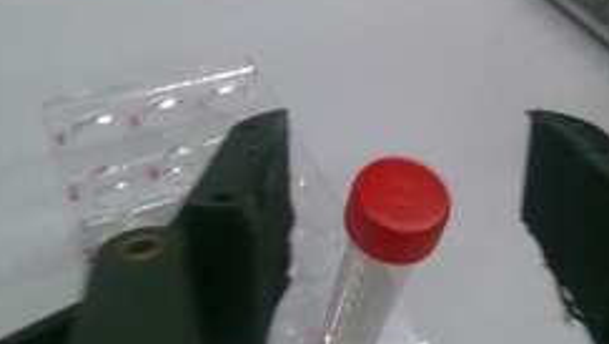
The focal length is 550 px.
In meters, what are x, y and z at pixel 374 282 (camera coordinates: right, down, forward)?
(0.013, 0.020, 0.101)

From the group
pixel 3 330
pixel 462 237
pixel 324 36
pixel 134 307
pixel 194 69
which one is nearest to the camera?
pixel 134 307

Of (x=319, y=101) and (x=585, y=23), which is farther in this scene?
(x=585, y=23)

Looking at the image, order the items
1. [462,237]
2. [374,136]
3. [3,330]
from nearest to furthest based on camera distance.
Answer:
[3,330], [462,237], [374,136]

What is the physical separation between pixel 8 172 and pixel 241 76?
131 millimetres

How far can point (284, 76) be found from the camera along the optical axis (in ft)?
1.070

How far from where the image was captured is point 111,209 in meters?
0.174

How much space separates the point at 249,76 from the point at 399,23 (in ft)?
0.614

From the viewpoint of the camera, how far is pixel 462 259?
0.820ft

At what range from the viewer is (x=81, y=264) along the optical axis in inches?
9.41

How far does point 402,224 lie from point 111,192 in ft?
0.351

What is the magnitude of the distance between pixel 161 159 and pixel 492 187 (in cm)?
17.3

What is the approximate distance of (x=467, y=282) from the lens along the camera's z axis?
0.794ft

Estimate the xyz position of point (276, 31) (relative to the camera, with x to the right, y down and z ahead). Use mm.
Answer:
(-17, -92, 354)

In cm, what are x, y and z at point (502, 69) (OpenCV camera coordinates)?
(13.1, -6.8, 34.6)

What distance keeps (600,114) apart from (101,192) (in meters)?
0.290

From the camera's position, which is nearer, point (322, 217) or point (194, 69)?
point (322, 217)

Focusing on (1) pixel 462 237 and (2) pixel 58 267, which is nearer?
(2) pixel 58 267

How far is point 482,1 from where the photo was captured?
0.397 metres

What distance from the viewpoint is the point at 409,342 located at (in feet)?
0.494

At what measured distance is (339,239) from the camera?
17.2 cm

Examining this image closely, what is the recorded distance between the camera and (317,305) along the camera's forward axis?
15.4cm

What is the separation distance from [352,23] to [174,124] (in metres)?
0.203
